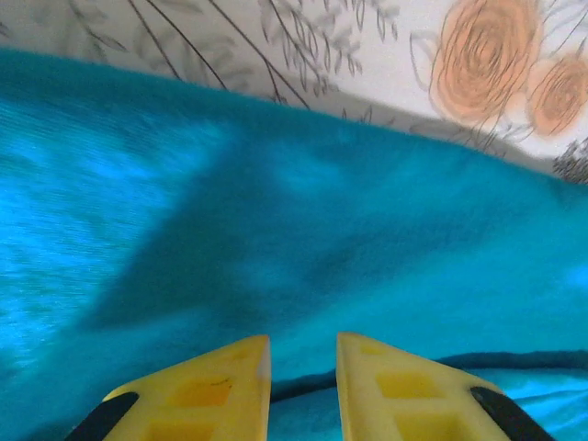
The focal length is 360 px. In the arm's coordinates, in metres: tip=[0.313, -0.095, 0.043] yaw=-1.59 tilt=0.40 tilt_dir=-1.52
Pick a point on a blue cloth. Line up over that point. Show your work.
Blue cloth: at (182, 220)
Going straight down, the gripper lands at: (281, 314)
Error right in the picture ≈ -0.024 m
Error up in the picture ≈ 0.037 m
Picture right, in the arm's axes = (cos(yaw), sin(yaw)) = (cos(-1.59), sin(-1.59)) = (-0.019, -1.000)
Picture up, in the arm's axes = (-sin(yaw), cos(yaw)) = (1.000, -0.019)
Move = error right × picture right + error up × picture up = -0.024 × (-0.019, -1.000) + 0.037 × (1.000, -0.019) = (0.037, 0.023) m
Goal = tip + move = (0.313, -0.095) + (0.037, 0.023) = (0.350, -0.072) m
Distance to move = √(0.037² + 0.023²) = 0.044 m
Lined up before moving (within 0.02 m)? 0.044 ≥ 0.02, so no
